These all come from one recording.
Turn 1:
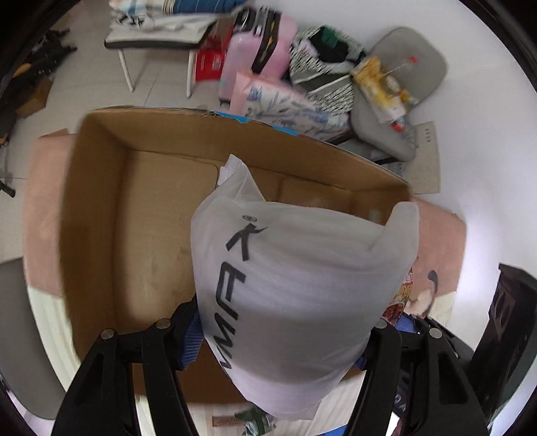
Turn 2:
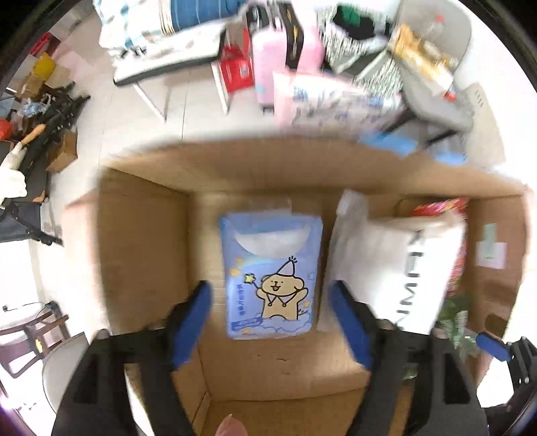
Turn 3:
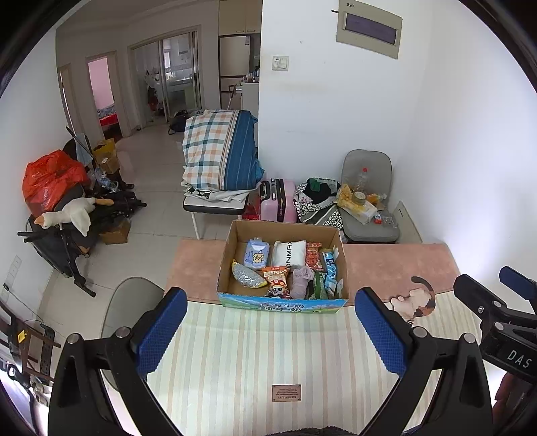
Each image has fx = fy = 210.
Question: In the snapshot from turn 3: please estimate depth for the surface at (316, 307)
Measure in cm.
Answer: Depth: 51.3 cm.

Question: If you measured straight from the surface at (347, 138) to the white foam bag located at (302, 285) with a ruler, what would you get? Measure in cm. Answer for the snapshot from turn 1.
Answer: ~91.9 cm

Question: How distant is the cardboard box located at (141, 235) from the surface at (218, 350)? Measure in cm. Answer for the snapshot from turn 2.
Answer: 14.5 cm

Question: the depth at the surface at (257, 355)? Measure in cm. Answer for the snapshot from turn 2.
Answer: About 18.8 cm.

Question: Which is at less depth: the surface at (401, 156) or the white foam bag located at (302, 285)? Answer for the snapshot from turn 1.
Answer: That's the white foam bag located at (302, 285).

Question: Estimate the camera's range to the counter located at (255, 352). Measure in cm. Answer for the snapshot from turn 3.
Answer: Looks like 47.7 cm.

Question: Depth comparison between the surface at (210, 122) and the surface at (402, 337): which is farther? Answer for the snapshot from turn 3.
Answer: The more distant is the surface at (210, 122).

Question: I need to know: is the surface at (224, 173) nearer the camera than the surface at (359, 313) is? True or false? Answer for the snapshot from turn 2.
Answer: false

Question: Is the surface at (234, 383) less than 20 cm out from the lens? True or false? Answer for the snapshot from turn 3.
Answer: false

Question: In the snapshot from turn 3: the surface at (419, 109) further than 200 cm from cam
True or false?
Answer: false

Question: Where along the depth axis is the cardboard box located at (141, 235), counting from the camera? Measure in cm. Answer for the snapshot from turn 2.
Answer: Maybe 12.2 cm.

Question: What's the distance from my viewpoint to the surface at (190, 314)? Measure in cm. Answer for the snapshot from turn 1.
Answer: I'd say 8.3 cm.

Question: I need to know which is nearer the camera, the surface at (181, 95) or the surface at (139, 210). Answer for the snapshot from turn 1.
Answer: That would be the surface at (139, 210).

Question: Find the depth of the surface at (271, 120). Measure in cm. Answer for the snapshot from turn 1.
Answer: Somewhere near 83.2 cm.

